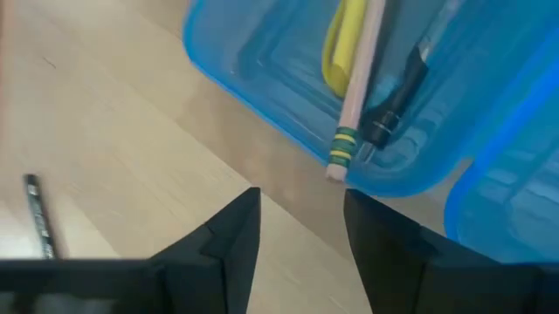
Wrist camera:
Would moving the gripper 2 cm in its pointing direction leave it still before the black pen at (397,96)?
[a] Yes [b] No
[a] Yes
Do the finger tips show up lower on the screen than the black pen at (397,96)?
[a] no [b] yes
[b] yes
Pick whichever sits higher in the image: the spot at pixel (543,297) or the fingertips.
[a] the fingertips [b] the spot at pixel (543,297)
[a] the fingertips
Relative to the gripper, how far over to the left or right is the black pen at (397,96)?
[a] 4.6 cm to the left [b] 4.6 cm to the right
[b] 4.6 cm to the right
